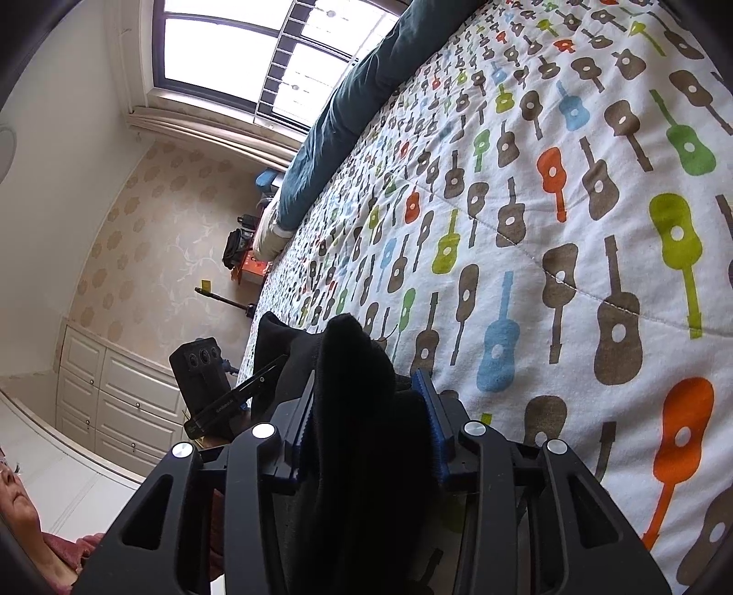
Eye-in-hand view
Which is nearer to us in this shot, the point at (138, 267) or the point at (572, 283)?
point at (572, 283)
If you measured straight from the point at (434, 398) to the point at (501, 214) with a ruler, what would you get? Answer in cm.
9.7
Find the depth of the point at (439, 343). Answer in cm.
13.6
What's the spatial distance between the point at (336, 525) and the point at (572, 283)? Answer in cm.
11.3
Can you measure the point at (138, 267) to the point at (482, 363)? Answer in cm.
265.6
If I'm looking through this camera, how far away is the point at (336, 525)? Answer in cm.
6.7
